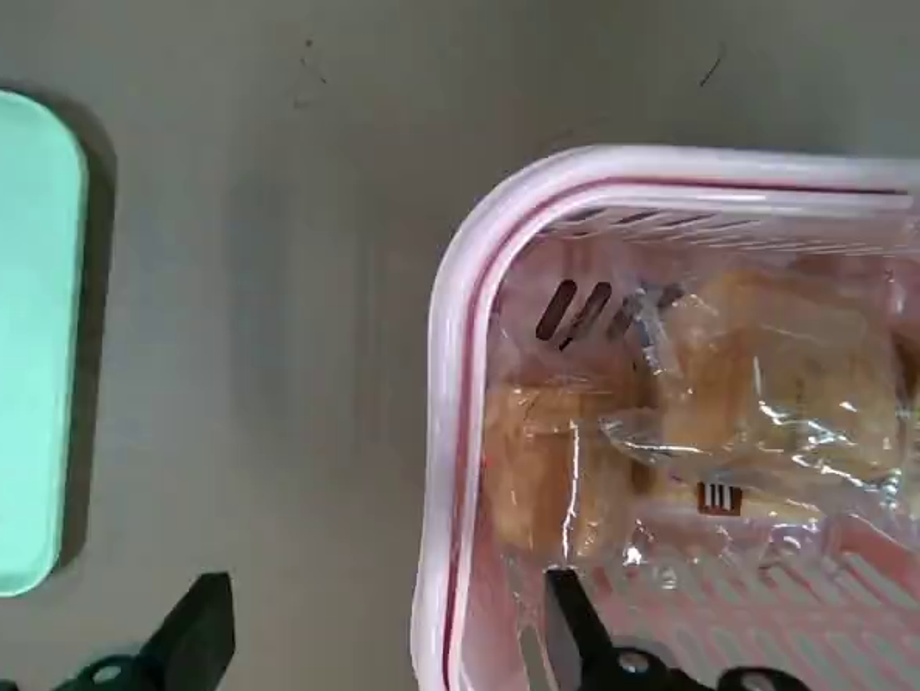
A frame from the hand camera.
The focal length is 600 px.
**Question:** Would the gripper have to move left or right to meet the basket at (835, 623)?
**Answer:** Right.

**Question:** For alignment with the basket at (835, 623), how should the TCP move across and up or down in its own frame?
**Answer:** 7.5 inches to the right, 2.8 inches down.

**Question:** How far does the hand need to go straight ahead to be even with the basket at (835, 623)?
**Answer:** 4.1 inches.

